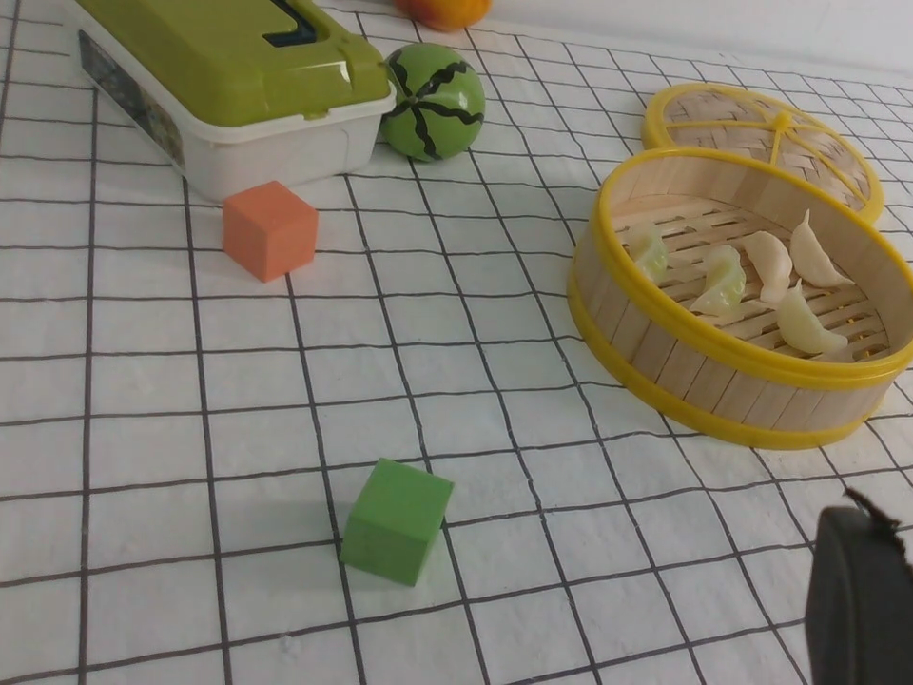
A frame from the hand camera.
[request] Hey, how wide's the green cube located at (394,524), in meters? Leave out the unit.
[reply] 0.036
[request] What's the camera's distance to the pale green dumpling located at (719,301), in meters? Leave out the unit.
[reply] 0.567
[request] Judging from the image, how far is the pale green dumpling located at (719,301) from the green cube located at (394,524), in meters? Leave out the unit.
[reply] 0.286
